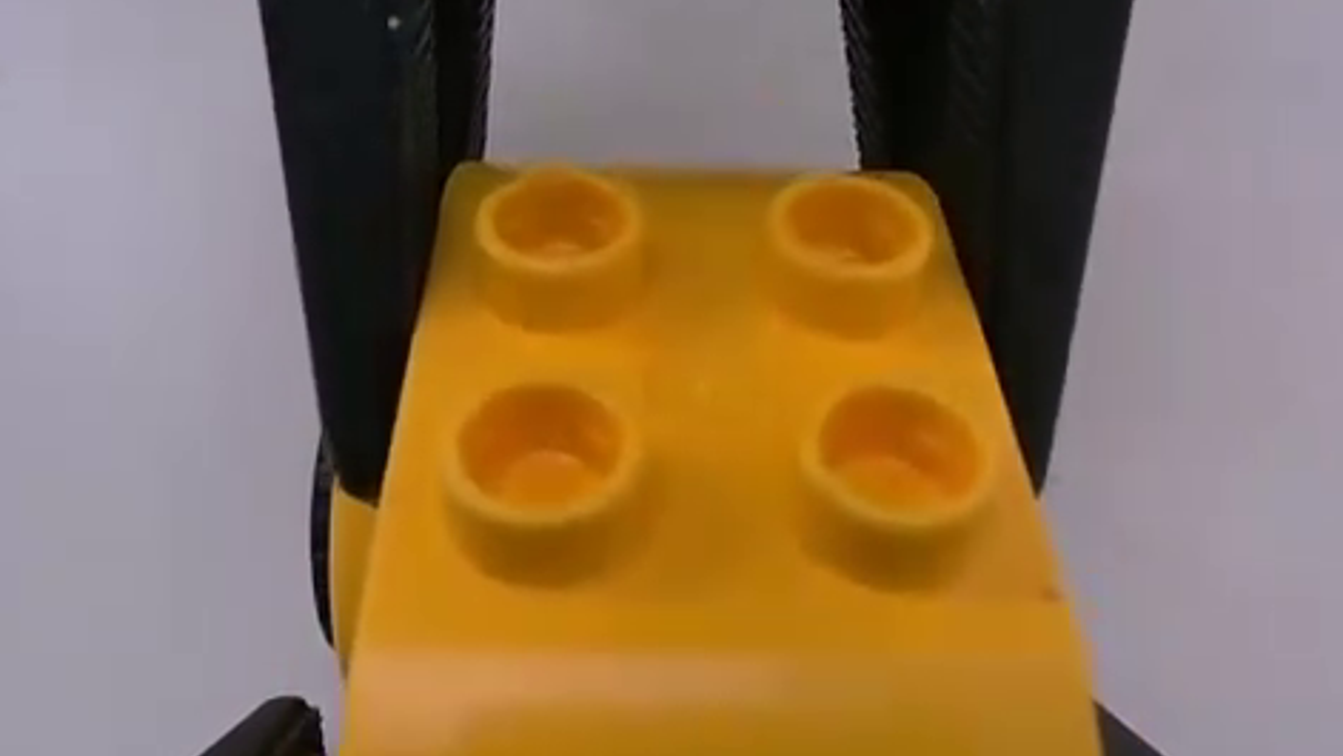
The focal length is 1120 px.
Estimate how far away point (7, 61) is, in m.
0.186
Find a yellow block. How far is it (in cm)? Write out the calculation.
Pixel: (719, 731)
Opposite edges: (363, 591), (1059, 591)
Span in the image = 1059 - 363 = 696 px
Physical span ~ 3.3 cm
Distance from the camera = focal length * physical span / span in the image = 1120 * 3.3 / 696 = 5.3 cm
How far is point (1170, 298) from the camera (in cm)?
15.2
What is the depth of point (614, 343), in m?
0.065
